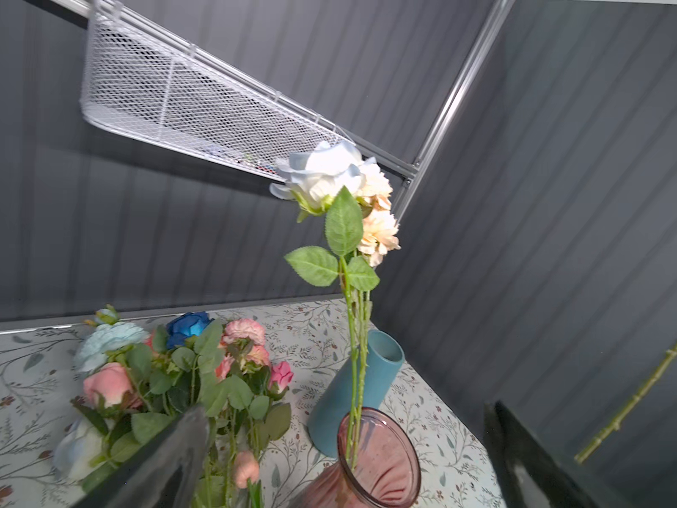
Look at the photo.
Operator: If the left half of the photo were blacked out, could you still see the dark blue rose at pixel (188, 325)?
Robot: no
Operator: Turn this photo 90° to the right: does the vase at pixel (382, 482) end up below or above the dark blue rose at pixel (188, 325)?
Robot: below
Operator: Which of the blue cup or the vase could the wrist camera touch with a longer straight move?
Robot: the blue cup
